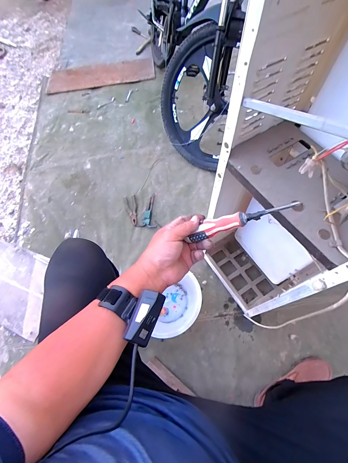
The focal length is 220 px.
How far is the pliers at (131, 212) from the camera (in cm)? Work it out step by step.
Edge pixels: (130, 197), (136, 227)
Physical span parallel to the image plane ≈ 14.4 cm
Span in the image = √((136 - 130)² + (227 - 197)²) = 31 px
Depth = focal length × physical span / span in the image = 220 × 14.4 / 31 = 102.2 cm
